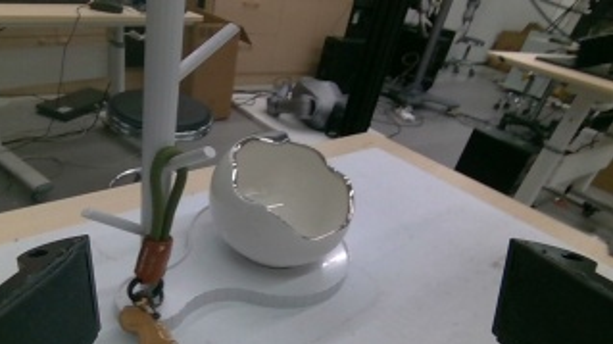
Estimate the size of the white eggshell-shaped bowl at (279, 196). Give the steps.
Actual size ≈ 13.5 cm
Edge pixels: (210, 202), (352, 202)
Size in the image = 352 - 210 = 142 px
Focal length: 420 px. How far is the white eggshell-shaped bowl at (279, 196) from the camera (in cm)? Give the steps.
Distance from the camera = focal length · actual size / size in the image = 420 · 13.5 / 142 = 39.9 cm
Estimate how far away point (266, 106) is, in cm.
272.4
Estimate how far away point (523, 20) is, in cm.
408.1
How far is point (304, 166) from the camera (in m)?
0.425
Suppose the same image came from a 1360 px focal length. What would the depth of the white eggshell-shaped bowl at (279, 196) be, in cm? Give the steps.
Distance from the camera = focal length · actual size / size in the image = 1360 · 13.5 / 142 = 129.3 cm
